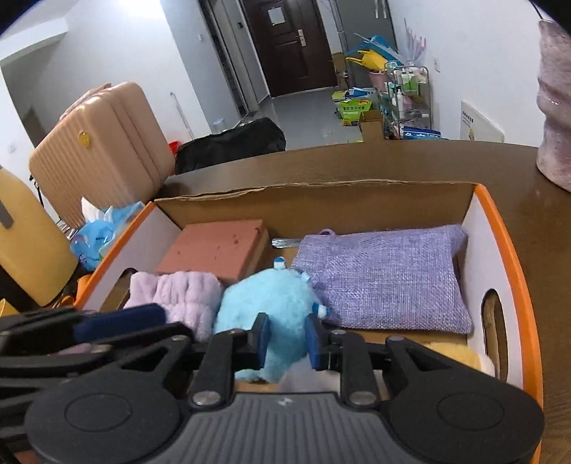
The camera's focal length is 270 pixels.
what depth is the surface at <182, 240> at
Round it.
10 in
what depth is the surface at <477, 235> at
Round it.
6 in
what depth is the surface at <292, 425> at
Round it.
2 in
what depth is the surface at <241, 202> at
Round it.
9 in
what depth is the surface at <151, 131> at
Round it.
15 in
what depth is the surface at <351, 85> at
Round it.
91 in
